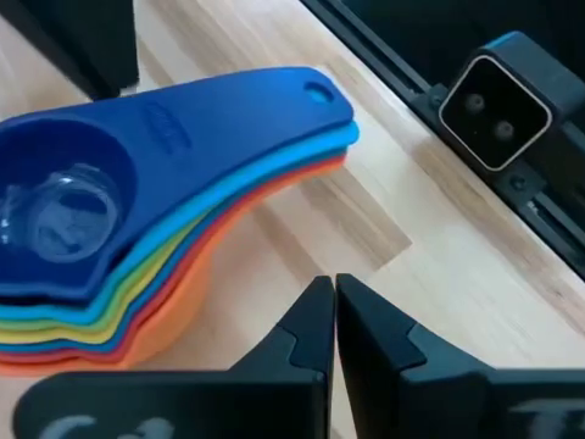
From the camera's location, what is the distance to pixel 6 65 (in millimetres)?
208

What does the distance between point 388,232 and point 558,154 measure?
3.27 inches

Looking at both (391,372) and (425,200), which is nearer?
(391,372)

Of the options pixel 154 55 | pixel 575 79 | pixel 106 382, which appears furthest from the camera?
pixel 154 55

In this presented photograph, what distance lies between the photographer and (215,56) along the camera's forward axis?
0.228m

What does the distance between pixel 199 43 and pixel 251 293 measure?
0.152m

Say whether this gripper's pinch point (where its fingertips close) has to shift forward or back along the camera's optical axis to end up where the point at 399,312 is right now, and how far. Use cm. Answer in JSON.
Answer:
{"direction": "back", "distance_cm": 3.0}

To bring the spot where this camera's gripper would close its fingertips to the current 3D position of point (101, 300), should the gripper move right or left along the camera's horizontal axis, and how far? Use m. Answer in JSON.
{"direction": "left", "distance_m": 0.071}

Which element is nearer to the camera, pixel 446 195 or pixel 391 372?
pixel 391 372

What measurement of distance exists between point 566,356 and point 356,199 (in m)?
0.120

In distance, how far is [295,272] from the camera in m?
0.180

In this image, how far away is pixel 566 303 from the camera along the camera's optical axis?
0.187 m

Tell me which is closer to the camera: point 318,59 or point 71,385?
point 71,385

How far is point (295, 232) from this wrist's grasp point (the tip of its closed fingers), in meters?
0.080

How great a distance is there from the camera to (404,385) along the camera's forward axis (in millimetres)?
56

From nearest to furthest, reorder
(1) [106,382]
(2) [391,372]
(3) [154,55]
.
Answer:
(1) [106,382] → (2) [391,372] → (3) [154,55]

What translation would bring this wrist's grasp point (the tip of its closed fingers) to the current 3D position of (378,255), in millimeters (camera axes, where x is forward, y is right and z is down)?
(77, 30, -3)

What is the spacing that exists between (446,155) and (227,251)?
0.128 metres

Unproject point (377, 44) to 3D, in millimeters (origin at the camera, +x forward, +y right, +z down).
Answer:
(240, 52, -107)

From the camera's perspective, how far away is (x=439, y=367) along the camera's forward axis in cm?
5.8

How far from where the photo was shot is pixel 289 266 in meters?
0.181

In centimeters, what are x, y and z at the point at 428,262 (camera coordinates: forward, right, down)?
(18.8, 6.5, 2.1)

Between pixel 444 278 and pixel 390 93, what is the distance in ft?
0.362

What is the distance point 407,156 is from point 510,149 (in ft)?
0.160

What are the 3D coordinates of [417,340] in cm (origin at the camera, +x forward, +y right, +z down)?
(6.7, 2.1, 2.1)

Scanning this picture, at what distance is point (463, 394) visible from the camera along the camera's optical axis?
4.0cm

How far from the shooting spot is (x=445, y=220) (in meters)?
0.199
